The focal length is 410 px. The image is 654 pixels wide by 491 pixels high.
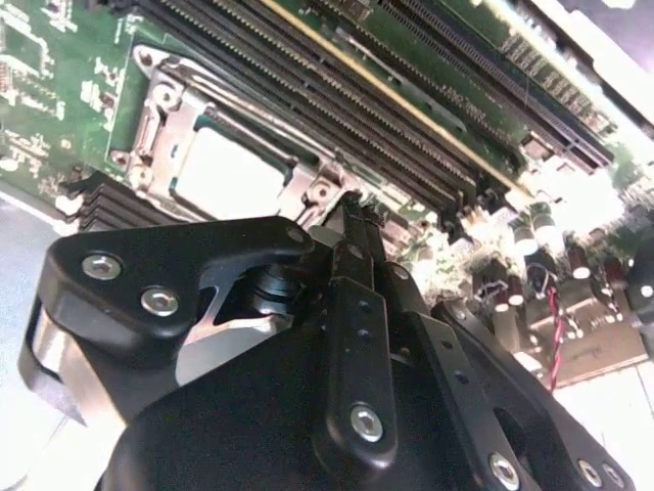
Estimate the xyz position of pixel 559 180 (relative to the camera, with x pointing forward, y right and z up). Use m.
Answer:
(0.146, 0.085, 0.023)

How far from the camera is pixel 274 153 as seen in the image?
16.0 cm

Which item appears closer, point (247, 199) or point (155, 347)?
point (155, 347)

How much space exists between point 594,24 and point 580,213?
11.9 centimetres

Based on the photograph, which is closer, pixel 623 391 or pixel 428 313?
pixel 428 313

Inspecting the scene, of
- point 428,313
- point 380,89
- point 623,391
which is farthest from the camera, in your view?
point 623,391

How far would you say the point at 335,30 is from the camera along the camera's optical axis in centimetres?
12.3

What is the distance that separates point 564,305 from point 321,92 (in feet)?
0.443

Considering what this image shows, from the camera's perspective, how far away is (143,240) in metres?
0.081

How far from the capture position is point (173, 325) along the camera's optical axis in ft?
0.220

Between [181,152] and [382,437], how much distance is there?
0.467ft

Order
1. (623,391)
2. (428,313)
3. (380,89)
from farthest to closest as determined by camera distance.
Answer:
(623,391) > (380,89) > (428,313)

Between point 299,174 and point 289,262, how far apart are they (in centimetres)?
6.4

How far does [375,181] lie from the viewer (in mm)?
164

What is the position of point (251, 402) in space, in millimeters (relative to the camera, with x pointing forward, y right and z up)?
(64, -12, -25)

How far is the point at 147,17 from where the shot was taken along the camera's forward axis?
13.3cm

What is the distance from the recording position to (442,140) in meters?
0.141

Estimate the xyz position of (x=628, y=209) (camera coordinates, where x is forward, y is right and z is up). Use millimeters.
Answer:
(149, 113, 13)

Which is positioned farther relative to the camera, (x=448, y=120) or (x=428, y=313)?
(x=448, y=120)

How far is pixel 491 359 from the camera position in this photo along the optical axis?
10.0cm

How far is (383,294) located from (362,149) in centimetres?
6.1

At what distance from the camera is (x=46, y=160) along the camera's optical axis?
0.196m

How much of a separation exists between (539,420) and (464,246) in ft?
0.251
